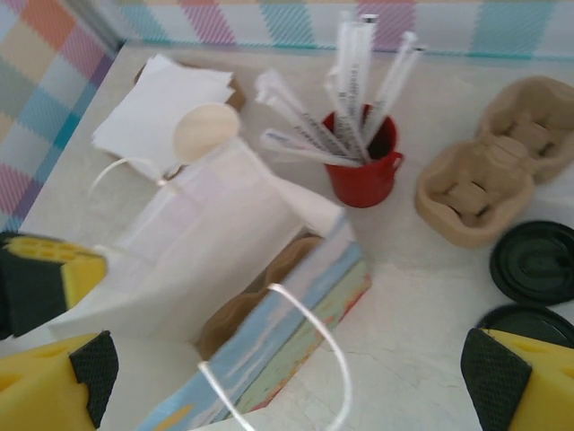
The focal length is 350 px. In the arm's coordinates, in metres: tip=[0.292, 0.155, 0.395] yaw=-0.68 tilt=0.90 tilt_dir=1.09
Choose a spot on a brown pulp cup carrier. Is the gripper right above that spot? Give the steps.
Brown pulp cup carrier: at (481, 181)
Where the gripper would land: (365, 365)
Gap right in the picture ~ 0.161 m
Gap up in the picture ~ 0.201 m
Picture right, in the arm's axes = (cos(yaw), sin(yaw)) = (cos(-0.68), sin(-0.68)) = (0.778, -0.629)
Picture up, in the arm's axes = (-sin(yaw), cos(yaw)) = (0.629, 0.778)
Move = gap right * picture right + gap up * picture up = 0.161 * (0.778, -0.629) + 0.201 * (0.629, 0.778) = (0.252, 0.055) m
Goal = tip + move = (0.292, 0.155) + (0.252, 0.055) = (0.544, 0.210) m
Length of the move = sqrt(0.252**2 + 0.055**2) = 0.258 m
Lined up (within 0.02 m)? 0.258 >= 0.02, so no
